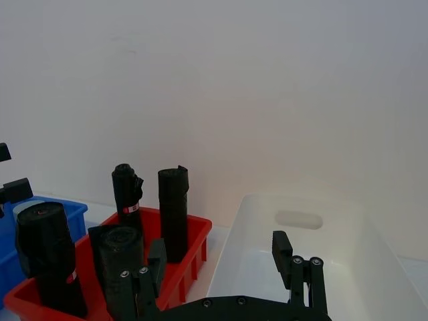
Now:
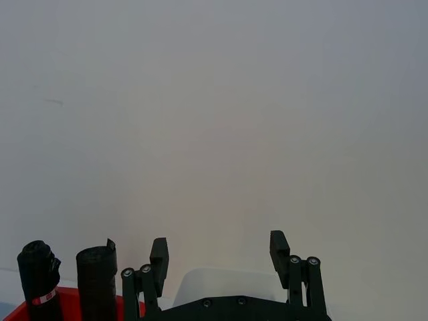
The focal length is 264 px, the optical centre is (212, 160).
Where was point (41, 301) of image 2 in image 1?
[129, 210]
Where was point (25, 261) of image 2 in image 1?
[117, 176]
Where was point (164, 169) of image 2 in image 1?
[224, 109]
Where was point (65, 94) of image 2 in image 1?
[138, 45]
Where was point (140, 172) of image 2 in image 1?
[202, 113]
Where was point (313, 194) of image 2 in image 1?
[363, 128]
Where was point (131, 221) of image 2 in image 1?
[193, 158]
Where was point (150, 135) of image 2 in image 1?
[213, 78]
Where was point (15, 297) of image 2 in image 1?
[100, 219]
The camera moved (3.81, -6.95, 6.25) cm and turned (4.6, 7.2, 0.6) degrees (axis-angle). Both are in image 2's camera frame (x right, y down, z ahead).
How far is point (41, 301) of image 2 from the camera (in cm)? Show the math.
Same point in image 1: (129, 210)
Lens distortion: small
Corrected for the turn = (129, 210) rotated by (-4.6, -7.2, -0.6) degrees = (89, 237)
Disparity in y = 237 − 301 = -64 px
Pixels from centre = 237 − 160 = 77 px
Depth = (focal length × move down − pixels from centre × move ahead) ÷ disparity = (264 × (-6.95) − 77 × 6.25) ÷ (-64) = (-1834.8 − 481.25) ÷ (-64) = -2316.05 ÷ (-64) = 36.2 cm
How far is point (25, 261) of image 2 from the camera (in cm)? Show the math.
Same point in image 1: (117, 176)
Lens distortion: small
Corrected for the turn = (117, 176) rotated by (-4.6, -7.2, -0.6) degrees = (77, 200)
Disparity in y = 200 − 261 = -61 px
Pixels from centre = 200 − 160 = 40 px
Depth = (focal length × move down − pixels from centre × move ahead) ÷ disparity = (264 × (-6.95) − 40 × 6.25) ÷ (-61) = (-1834.8 − 250) ÷ (-61) = -2084.8 ÷ (-61) = 34.2 cm
